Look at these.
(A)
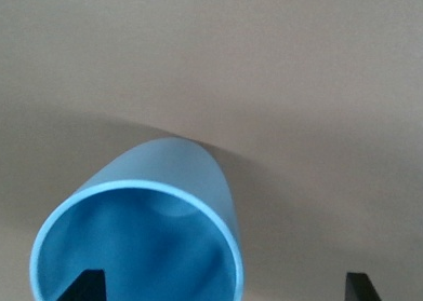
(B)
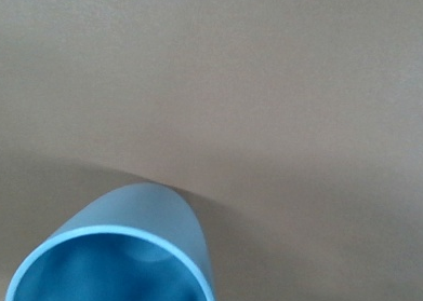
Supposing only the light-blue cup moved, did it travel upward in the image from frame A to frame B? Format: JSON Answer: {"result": "no"}
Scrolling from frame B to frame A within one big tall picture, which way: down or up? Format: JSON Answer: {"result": "down"}
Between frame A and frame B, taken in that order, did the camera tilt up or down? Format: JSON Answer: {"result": "up"}
